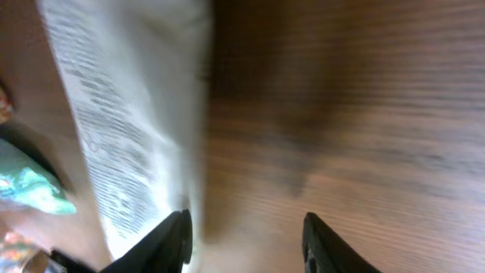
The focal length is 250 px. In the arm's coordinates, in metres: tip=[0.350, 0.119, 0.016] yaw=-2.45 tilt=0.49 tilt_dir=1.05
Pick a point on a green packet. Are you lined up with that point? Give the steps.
Green packet: pixel (29, 184)
Where the gripper would land: (264, 183)
Gap right in the image ~ -0.224 m
Gap up in the image ~ -0.085 m
Image right, in the arm's axes = (cos(yaw), sin(yaw)) = (cos(-2.45), sin(-2.45)) = (-0.770, -0.638)
Image up, in the arm's axes = (-sin(yaw), cos(yaw)) = (0.638, -0.770)
Move = gap right * image right + gap up * image up = -0.224 * (-0.770, -0.638) + (-0.085) * (0.638, -0.770) = (0.118, 0.208) m
Target = tip + move = (0.350, 0.119) + (0.118, 0.208) = (0.468, 0.327) m
Distance to move = sqrt(0.118**2 + 0.208**2) = 0.239 m
Lined up (within 0.02 m)? 0.239 >= 0.02, so no
